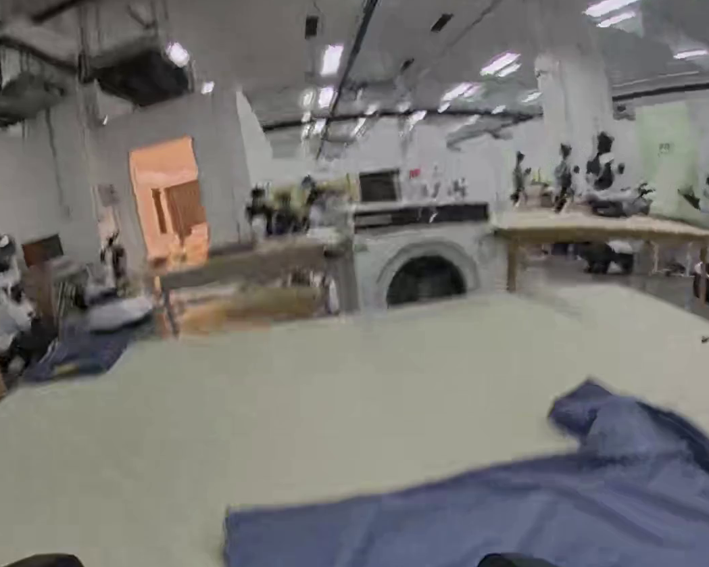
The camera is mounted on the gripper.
- Distance of the surface at <466, 377> from camera < 450 mm?
- no
- Order the surface at <265, 397> and the surface at <582, 470> by distance to the camera: which is closest?
- The surface at <582, 470>, by the look of it.
- The surface at <385, 456> vs the surface at <543, 370>, which is nearer the lens?
- The surface at <385, 456> sits closer.
